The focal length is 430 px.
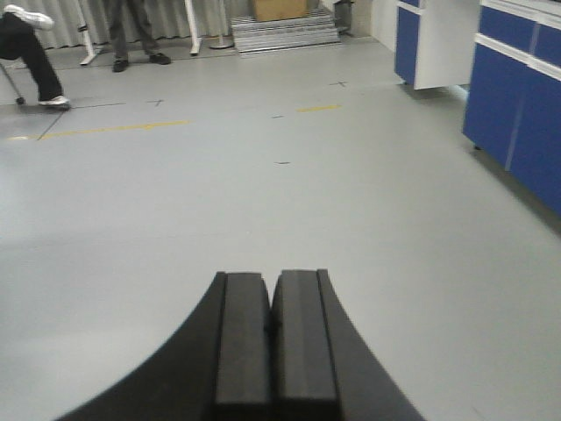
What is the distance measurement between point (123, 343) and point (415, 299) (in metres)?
0.86

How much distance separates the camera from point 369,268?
141.7 cm

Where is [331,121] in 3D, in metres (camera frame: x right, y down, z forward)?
(0.358, -0.408, 2.522)

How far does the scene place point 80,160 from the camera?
7.587 ft

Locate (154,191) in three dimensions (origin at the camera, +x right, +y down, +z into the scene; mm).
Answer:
(-525, 1, 1967)

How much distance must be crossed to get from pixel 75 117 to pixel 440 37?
2325 millimetres

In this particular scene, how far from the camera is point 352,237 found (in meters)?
1.57

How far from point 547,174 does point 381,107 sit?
1261 millimetres

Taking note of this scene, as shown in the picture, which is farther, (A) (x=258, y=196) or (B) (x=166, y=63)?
(B) (x=166, y=63)

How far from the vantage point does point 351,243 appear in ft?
5.05

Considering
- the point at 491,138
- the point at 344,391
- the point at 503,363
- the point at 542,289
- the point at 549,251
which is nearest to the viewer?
the point at 344,391

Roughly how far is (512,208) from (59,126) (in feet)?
8.42

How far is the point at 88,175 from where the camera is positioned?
2.16 metres

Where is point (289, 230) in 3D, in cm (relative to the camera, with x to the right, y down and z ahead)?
(7.4, 14.7, 163.7)

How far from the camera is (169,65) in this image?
3.89 meters

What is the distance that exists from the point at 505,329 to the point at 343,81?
229.9cm

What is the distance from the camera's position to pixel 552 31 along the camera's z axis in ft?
4.52

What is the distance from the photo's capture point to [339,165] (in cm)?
205.0

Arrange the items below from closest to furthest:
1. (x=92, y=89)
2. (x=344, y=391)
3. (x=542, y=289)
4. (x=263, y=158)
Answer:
(x=344, y=391), (x=542, y=289), (x=263, y=158), (x=92, y=89)

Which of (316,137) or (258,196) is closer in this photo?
(258,196)

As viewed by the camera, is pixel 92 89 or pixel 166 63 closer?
pixel 92 89

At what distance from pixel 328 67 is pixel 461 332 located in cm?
264.6

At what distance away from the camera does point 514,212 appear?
162.5cm
